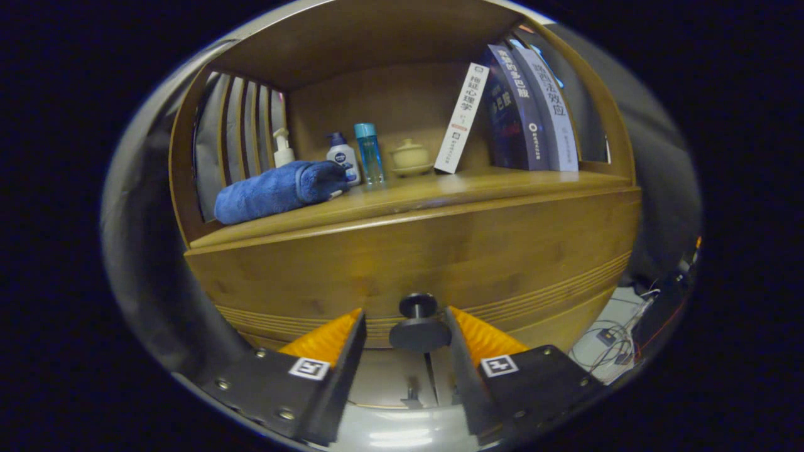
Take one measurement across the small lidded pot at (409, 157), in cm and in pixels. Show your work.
Physical span: about 6.6 cm
Opposite edges: (392, 158), (429, 155)
Span in pixels = sqrt((429 - 392)^2 + (158 - 155)^2) = 37 px
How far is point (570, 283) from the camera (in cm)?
14.3
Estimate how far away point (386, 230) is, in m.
0.127
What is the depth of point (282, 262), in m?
0.134
